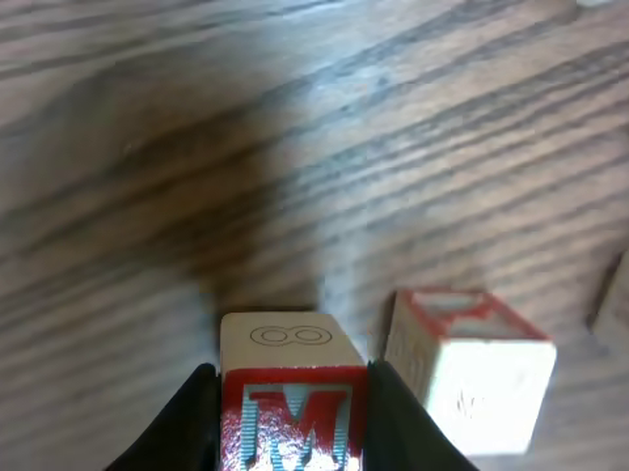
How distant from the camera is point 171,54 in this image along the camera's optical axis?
98mm

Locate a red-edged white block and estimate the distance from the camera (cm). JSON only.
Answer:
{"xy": [469, 369], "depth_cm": 10.1}

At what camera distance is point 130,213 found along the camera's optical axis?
4.20 inches

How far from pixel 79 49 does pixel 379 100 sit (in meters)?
0.073

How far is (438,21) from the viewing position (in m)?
0.106

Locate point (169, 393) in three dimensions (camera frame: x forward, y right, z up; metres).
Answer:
(0.124, -0.043, -0.047)

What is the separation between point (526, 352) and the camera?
103 mm

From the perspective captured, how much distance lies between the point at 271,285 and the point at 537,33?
0.095 m

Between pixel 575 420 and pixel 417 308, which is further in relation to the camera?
pixel 575 420

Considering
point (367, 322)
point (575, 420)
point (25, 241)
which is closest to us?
point (25, 241)

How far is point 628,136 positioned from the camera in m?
0.125

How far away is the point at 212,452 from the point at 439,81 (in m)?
0.101

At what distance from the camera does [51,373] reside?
0.116m

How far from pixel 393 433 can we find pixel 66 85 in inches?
3.97

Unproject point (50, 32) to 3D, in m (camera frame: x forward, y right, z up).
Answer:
(0.092, -0.060, 0.046)

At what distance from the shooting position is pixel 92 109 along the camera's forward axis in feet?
0.321

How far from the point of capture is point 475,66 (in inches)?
4.37

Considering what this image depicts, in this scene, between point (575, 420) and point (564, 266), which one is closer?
point (564, 266)
